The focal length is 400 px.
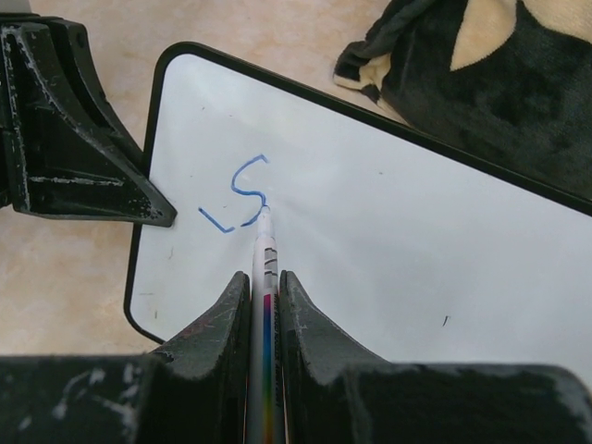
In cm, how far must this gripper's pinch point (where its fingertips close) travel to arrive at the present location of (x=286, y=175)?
7.9

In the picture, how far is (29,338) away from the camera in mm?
313

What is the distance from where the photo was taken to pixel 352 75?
430 mm

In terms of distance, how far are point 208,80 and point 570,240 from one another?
0.19 metres

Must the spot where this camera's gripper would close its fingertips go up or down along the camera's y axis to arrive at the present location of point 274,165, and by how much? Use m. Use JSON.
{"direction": "up", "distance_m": 0.051}

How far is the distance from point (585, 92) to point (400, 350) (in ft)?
0.72

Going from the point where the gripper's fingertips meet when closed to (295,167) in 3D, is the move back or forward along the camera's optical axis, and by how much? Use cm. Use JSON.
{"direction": "forward", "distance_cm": 6.1}

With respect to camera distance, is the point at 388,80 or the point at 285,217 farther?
the point at 388,80

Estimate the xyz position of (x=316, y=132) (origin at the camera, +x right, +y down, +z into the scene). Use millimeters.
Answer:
(10, -44, 198)

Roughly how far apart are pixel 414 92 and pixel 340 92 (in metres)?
0.09

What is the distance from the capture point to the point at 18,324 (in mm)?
316

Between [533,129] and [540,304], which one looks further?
[533,129]

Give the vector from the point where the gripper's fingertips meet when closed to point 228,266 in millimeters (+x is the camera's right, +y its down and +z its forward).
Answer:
(-32, 7, 100)

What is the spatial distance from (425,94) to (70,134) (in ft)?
0.97

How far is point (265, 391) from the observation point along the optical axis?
0.09 m

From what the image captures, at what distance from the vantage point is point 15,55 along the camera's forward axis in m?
0.18

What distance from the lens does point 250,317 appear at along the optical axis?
0.10 metres

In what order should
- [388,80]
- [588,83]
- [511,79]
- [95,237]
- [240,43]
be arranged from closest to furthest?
[588,83]
[511,79]
[95,237]
[388,80]
[240,43]

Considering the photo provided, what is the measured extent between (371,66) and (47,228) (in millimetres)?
352

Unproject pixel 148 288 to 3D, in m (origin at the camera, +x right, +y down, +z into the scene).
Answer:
(-0.105, 0.047, 0.278)

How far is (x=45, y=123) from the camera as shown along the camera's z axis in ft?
0.66

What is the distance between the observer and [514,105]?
318 millimetres

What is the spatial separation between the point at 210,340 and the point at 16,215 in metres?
0.37

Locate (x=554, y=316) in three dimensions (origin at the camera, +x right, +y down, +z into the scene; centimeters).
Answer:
(12.6, 4.6, 19.8)

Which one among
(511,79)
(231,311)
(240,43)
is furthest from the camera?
(240,43)

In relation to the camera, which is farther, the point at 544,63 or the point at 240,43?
the point at 240,43

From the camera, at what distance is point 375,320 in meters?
0.23
